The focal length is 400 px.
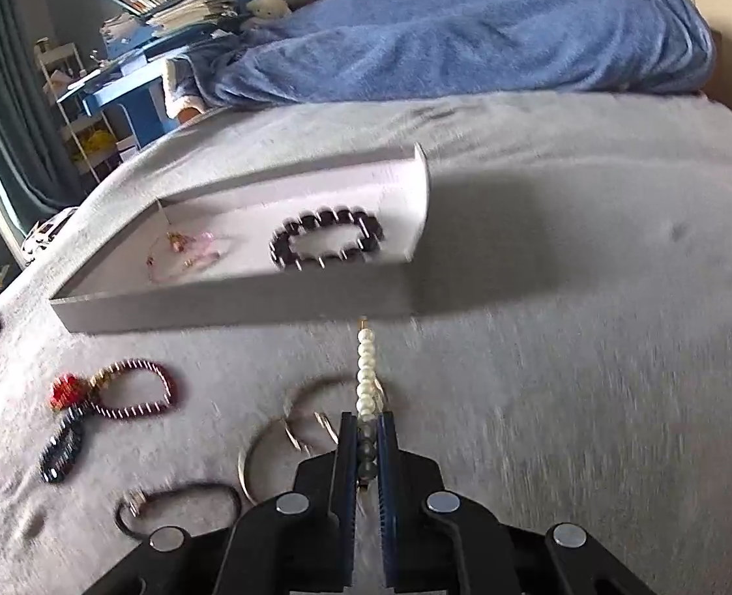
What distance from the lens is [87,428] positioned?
189mm

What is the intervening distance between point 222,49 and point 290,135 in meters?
0.670

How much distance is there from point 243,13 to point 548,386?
1.754 m

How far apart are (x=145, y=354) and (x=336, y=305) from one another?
0.444 ft

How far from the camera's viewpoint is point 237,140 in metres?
0.696

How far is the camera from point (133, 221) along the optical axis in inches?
14.31

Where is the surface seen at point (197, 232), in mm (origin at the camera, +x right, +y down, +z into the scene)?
(-168, -67, 374)

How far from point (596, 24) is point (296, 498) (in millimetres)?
950

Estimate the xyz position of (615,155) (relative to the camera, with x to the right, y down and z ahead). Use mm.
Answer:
(275, -163, 363)

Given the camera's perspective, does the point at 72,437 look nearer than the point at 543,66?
Yes

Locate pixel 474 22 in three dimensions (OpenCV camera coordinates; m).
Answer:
(0.248, -0.638, 0.741)

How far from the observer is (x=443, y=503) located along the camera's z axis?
7.5cm

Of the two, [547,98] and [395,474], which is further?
[547,98]

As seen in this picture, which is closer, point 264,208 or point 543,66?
point 264,208

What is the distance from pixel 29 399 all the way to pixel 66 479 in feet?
0.389

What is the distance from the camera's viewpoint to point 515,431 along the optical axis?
0.146 m

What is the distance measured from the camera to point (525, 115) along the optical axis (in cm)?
51.0

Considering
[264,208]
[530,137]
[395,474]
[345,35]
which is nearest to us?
[395,474]

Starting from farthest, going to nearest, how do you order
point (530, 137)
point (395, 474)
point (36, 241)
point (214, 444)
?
point (36, 241)
point (530, 137)
point (214, 444)
point (395, 474)

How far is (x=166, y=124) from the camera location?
1730mm

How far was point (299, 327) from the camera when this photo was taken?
22.4cm

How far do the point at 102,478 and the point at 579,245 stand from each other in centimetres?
31.5

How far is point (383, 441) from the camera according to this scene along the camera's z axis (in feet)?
0.332
